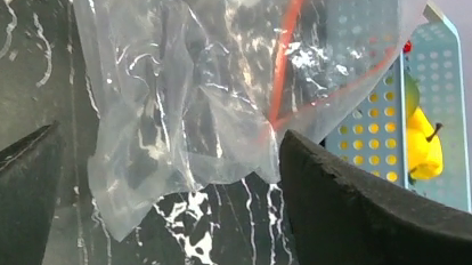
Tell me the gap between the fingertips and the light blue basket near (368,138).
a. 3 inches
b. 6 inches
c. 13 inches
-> c
